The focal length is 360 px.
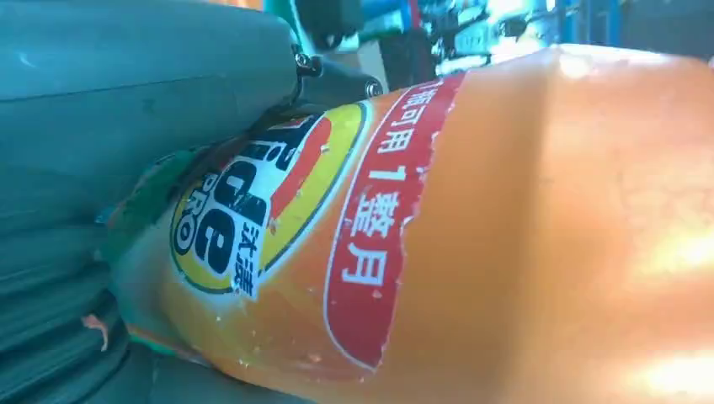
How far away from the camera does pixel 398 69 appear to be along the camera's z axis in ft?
5.585

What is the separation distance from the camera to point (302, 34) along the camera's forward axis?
0.791 metres

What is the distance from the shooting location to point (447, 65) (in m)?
2.843

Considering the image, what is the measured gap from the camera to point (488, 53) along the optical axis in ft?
8.958

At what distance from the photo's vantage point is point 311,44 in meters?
0.839

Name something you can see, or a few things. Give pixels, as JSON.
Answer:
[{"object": "bottle", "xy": [471, 253]}]
